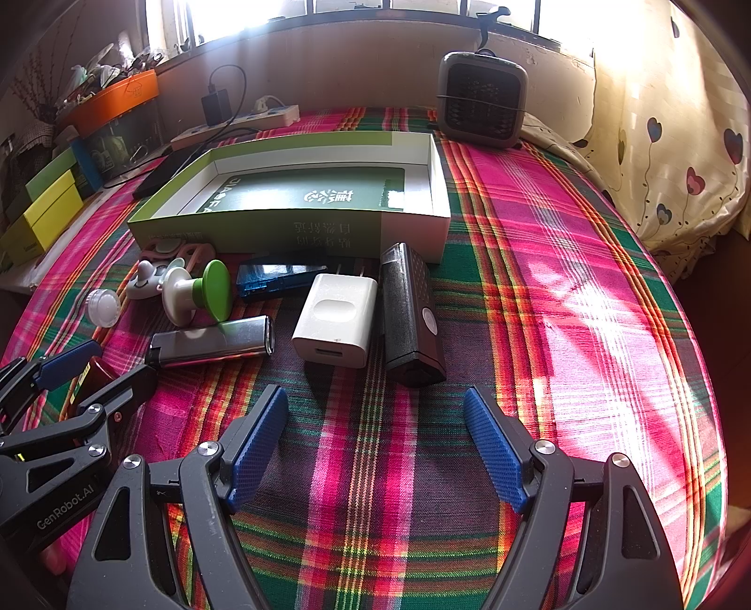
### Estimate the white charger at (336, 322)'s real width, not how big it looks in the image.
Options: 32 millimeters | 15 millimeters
32 millimeters

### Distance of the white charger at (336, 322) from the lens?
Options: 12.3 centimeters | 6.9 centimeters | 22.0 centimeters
12.3 centimeters

